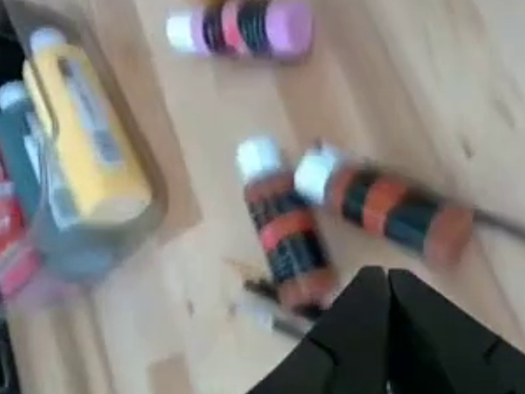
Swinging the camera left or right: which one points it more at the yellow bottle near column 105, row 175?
left
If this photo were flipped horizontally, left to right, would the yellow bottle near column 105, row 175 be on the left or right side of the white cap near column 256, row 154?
right
